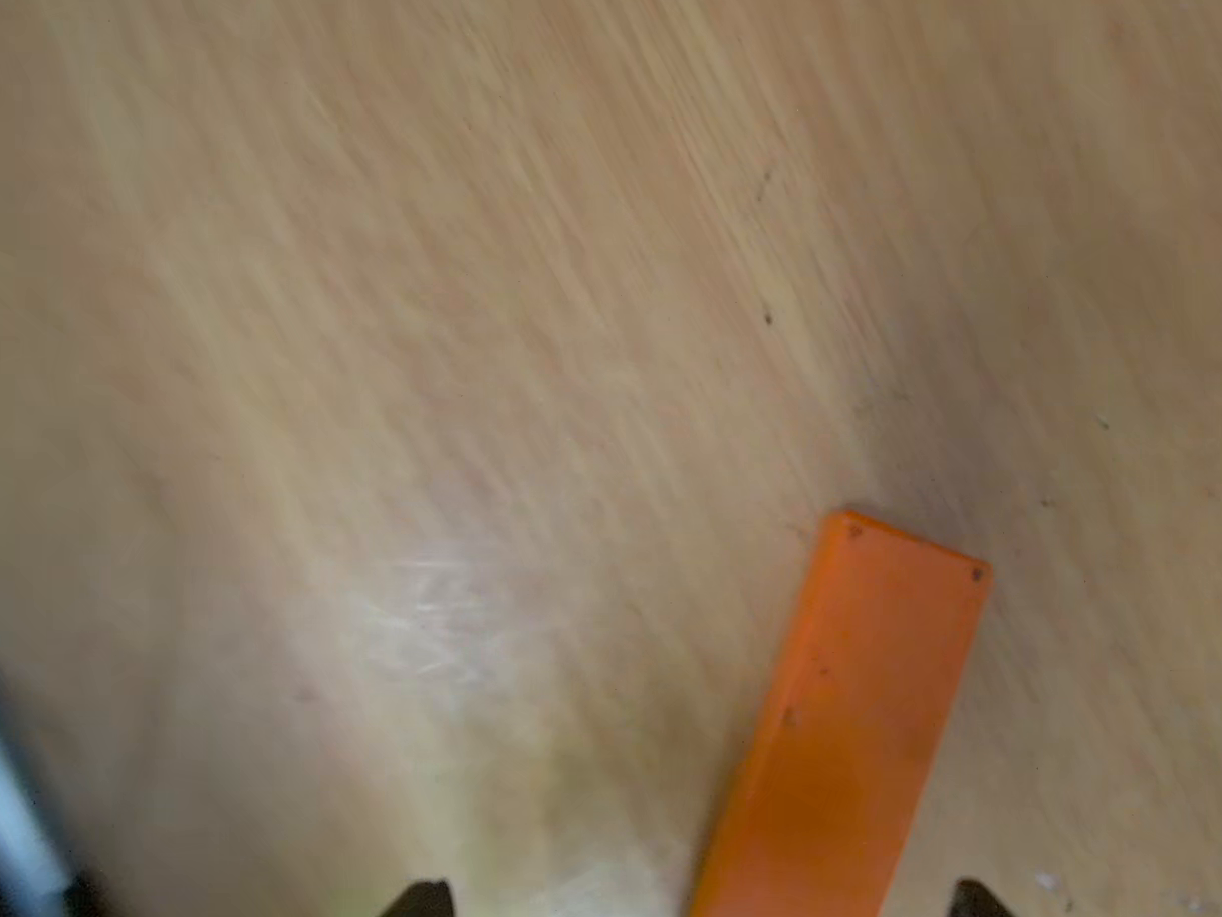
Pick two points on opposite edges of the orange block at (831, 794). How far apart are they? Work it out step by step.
Actual size ≈ 3.0 cm
Endpoints: (743, 764), (910, 821)
Size in pixels = √((910 − 743)² + (821 − 764)²) = 176 px
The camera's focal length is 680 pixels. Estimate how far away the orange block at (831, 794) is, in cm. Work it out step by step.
Distance from the camera = focal length × actual size ÷ size in pixels = 680 × 3.0 ÷ 176 = 11.6 cm
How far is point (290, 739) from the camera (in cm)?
12.5
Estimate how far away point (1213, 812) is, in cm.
13.2
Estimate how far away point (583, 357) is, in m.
0.125
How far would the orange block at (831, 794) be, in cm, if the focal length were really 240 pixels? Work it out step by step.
Distance from the camera = focal length × actual size ÷ size in pixels = 240 × 3.0 ÷ 176 = 4.1 cm
